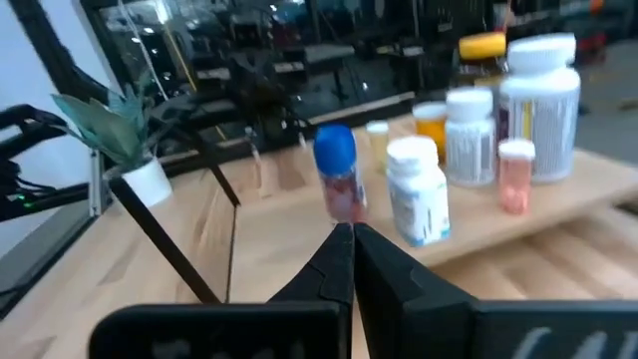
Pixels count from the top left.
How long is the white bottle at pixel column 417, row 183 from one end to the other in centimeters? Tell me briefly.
Approximately 9 cm.
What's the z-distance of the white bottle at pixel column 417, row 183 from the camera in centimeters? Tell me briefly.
Maybe 25 cm.
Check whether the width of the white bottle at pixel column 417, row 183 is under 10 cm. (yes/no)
yes
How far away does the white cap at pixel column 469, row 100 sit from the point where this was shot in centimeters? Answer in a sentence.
The camera is 31 cm from the white cap at pixel column 469, row 100.
